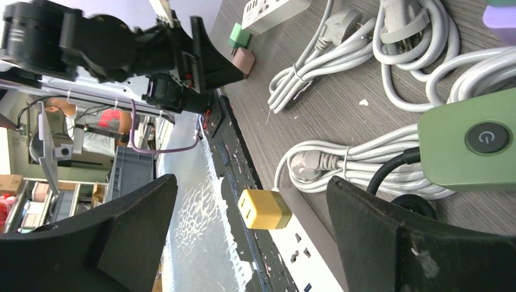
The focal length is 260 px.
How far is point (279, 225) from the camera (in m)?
0.283
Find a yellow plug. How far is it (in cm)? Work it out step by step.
Pixel: (264, 209)
Opposite edges: (239, 209), (289, 209)
Apparent span = 289 − 239 = 50 px
Real span ≈ 5.4 cm
Distance from the camera = focal length × real span / apparent span = 260 × 5.4 / 50 = 28.1 cm
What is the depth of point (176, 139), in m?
0.901
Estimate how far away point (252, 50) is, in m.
0.495
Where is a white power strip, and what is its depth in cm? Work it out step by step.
Pixel: (305, 243)
Opposite edges: (281, 256), (328, 232)
Apparent span = √((328 − 281)² + (256 − 232)²) = 53 px
Real span ≈ 5.7 cm
Distance from the camera = focal length × real span / apparent span = 260 × 5.7 / 53 = 28.0 cm
